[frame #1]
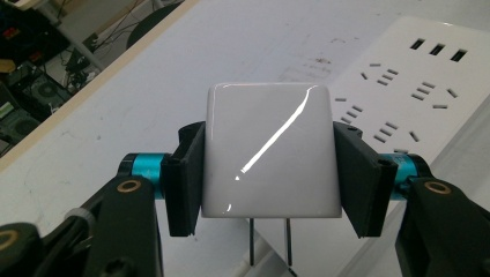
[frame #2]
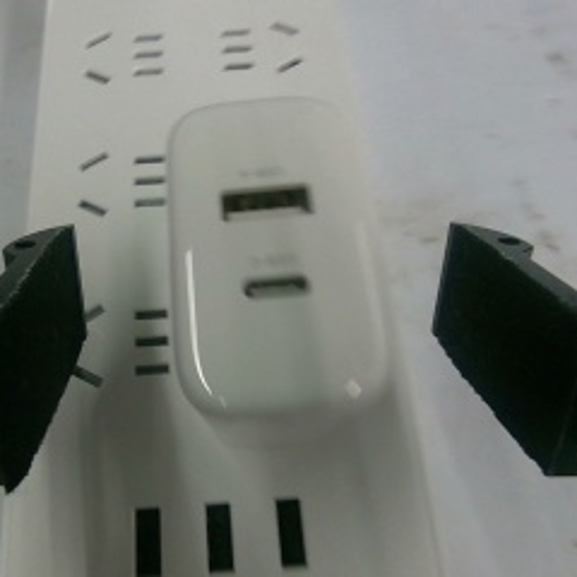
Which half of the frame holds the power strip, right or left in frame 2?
left
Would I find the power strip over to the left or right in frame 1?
right
